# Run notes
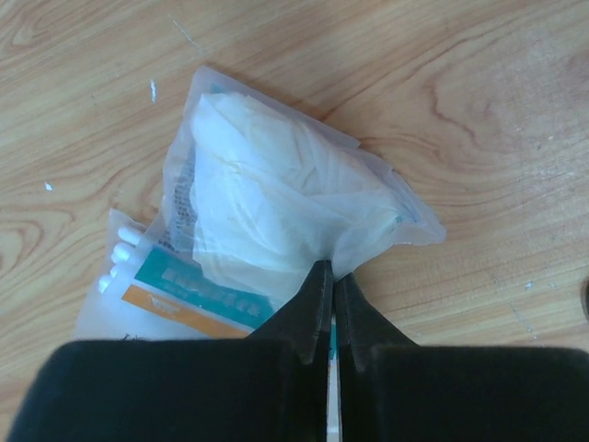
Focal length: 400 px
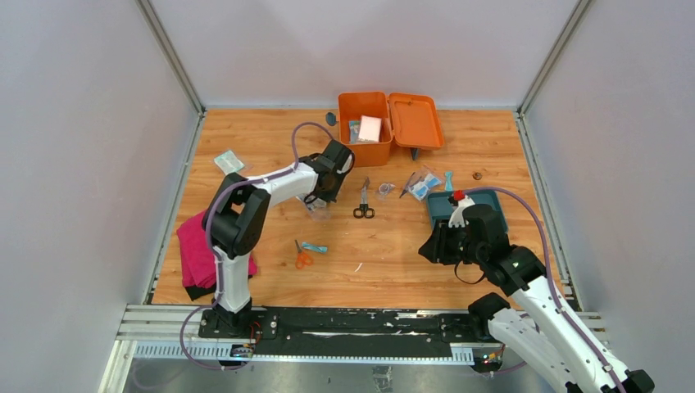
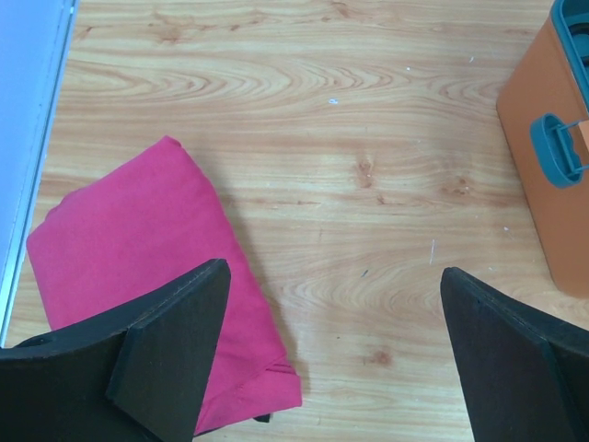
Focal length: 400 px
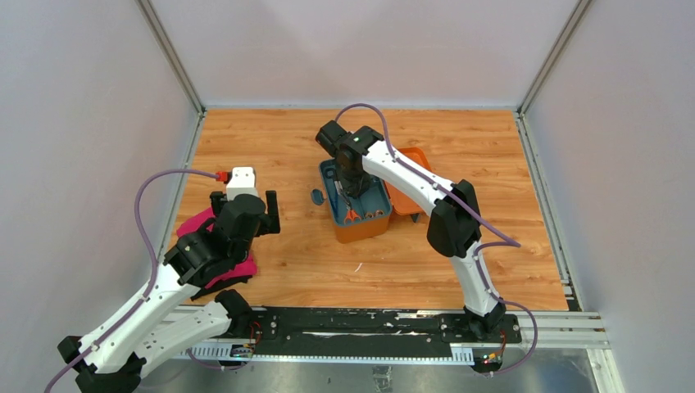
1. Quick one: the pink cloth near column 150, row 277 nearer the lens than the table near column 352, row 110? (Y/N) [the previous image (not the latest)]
Y.
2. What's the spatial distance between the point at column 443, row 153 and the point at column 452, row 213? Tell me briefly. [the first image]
It comes to 2.1 cm.
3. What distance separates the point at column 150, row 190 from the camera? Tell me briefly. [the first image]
It's roughly 15.8 cm from the lens.
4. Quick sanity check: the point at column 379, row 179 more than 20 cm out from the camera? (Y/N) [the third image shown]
Y.
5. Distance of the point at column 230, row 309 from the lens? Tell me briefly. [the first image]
Maybe 16.7 cm.
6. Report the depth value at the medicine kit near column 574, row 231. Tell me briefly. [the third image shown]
The depth is 27.4 cm.
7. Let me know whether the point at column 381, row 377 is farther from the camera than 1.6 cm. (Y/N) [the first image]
Y.
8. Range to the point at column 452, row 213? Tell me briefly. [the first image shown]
I'd estimate 13.3 cm.
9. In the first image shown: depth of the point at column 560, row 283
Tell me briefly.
13.3 cm from the camera.
